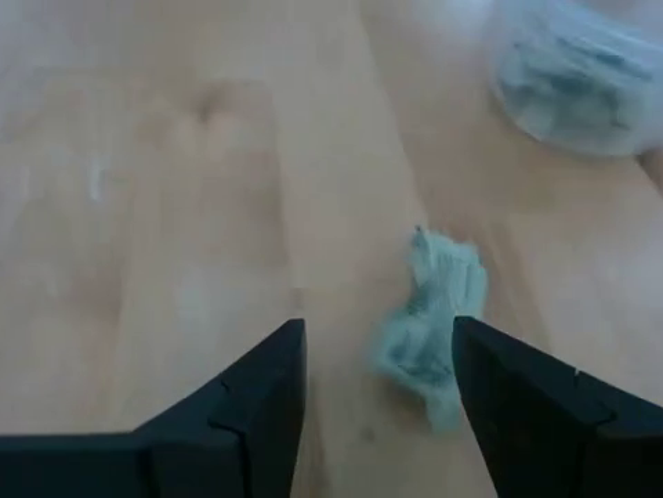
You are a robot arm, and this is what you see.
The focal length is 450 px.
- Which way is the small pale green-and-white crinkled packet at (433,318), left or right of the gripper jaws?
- My answer: right.
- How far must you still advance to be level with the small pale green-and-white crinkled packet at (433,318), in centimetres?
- Estimated 0.8 centimetres.
